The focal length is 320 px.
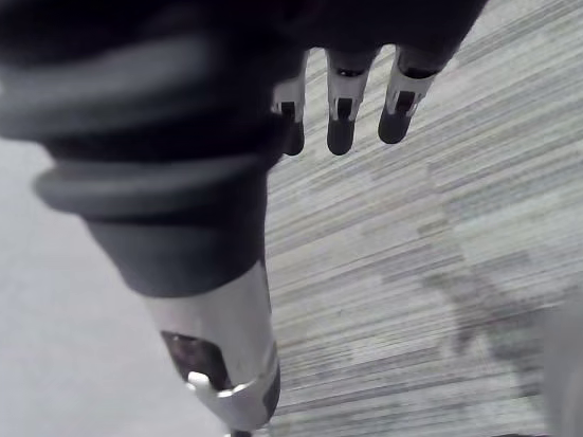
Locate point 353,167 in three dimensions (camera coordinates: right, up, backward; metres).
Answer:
(0.132, 0.108, -0.676)

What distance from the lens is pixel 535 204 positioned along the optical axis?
512mm

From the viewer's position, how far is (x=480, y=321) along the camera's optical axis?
1.689 feet

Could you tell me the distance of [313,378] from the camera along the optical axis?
2.066ft

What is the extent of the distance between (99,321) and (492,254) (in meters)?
0.669

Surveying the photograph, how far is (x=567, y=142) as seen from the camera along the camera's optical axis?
50.8 cm

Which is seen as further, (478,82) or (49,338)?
(478,82)

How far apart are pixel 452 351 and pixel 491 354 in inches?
2.26

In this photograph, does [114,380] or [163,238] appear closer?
[163,238]

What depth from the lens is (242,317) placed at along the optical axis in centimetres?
7.0

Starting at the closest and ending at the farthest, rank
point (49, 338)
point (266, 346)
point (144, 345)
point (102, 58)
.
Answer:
point (102, 58) < point (266, 346) < point (49, 338) < point (144, 345)

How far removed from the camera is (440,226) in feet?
1.893

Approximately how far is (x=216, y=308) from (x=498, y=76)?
709 millimetres

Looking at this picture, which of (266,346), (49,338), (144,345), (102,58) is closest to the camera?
(102,58)

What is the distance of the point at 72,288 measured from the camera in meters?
0.520

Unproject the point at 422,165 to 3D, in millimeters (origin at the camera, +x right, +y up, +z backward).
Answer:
(254, 103, -617)

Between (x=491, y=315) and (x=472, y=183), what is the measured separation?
0.754ft

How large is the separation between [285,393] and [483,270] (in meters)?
0.453

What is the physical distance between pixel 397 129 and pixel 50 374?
548 millimetres

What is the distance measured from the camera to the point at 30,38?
0.143ft

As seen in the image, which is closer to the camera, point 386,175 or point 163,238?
point 163,238

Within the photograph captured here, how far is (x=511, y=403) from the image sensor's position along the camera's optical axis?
1.548ft

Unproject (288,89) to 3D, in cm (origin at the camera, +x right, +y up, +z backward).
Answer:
(-0.1, 5.3, -13.3)
